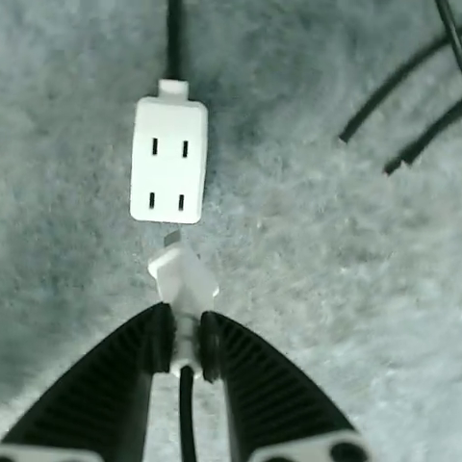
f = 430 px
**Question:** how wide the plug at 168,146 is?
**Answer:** About 1.1 inches

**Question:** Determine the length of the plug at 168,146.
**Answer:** About 2.2 inches

